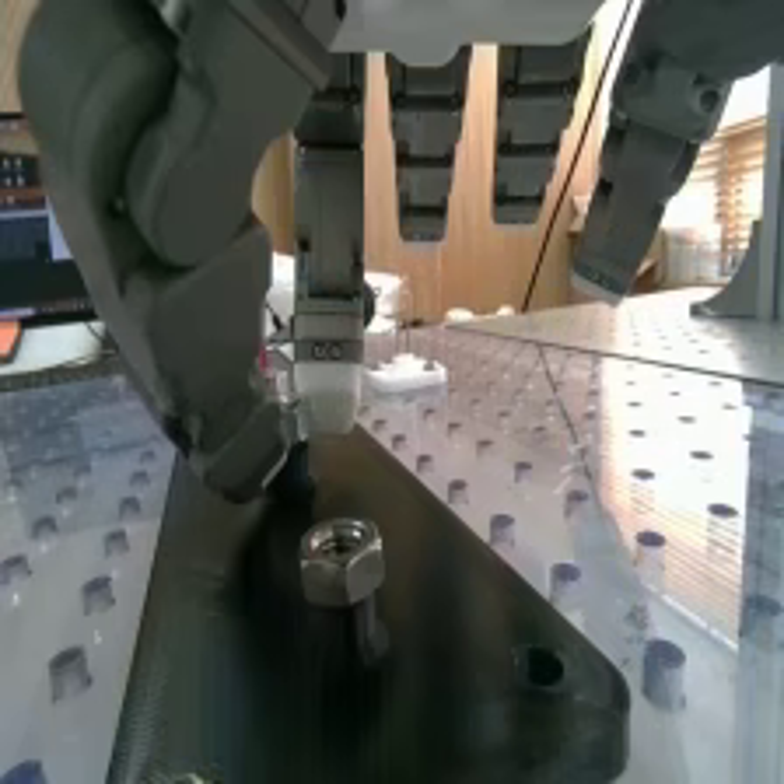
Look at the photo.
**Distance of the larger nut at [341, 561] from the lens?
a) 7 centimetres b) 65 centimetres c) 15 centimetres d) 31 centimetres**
a) 7 centimetres

